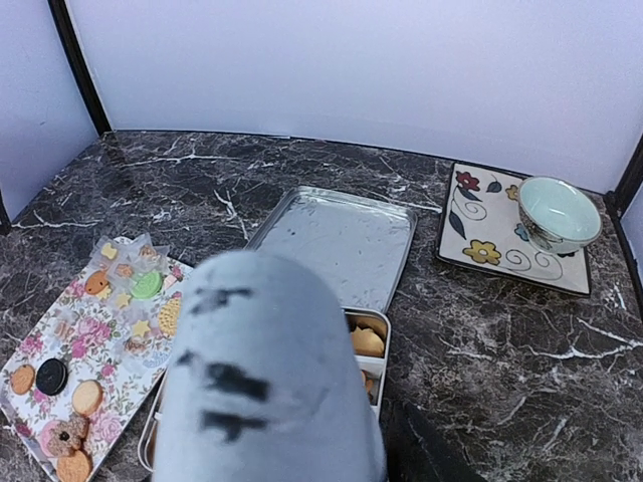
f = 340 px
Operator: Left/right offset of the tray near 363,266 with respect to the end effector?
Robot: 5.8 cm to the right.
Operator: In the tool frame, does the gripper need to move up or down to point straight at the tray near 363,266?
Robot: Down.
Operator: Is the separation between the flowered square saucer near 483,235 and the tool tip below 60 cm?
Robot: Yes.
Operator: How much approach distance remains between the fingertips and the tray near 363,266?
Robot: Around 28.2 cm.
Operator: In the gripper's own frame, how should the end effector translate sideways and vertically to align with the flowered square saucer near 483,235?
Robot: 21.8 cm to the right, 7.9 cm down.
